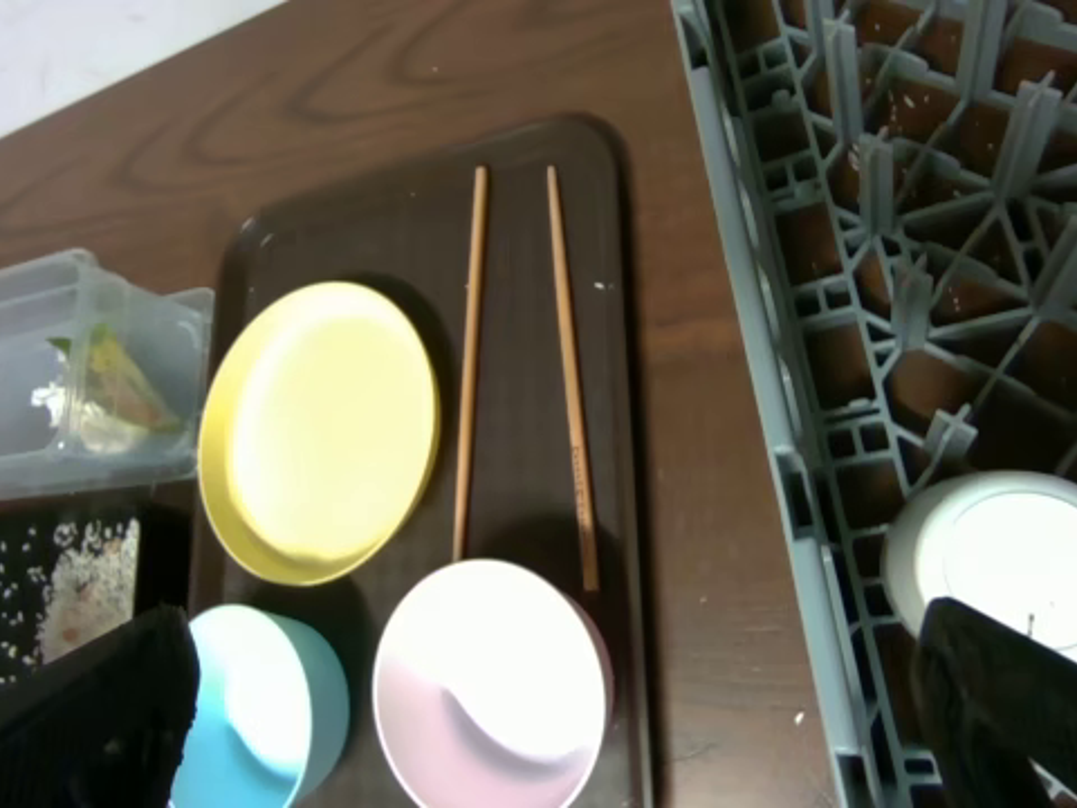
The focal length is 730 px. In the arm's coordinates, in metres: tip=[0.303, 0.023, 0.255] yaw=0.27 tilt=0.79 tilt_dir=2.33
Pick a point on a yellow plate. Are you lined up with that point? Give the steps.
Yellow plate: at (319, 411)
Where the gripper would land if lowered straight down: (794, 612)
Offset right in the image ≈ -0.275 m
Offset up in the image ≈ 0.117 m
Image right, in the arm's axes = (cos(yaw), sin(yaw)) = (cos(0.27), sin(0.27)) = (0.964, 0.267)
Image up, in the arm's axes = (-sin(yaw), cos(yaw)) = (-0.267, 0.964)
Move = offset right * image right + offset up * image up = -0.275 * (0.964, 0.267) + 0.117 * (-0.267, 0.964) = (-0.296, 0.039) m
New position = tip + move = (0.303, 0.023) + (-0.296, 0.039) = (0.007, 0.062) m
Length of the move = sqrt((-0.296)^2 + 0.039^2) = 0.299 m
Lined up (within 0.02 m)? 0.299 >= 0.02, so no
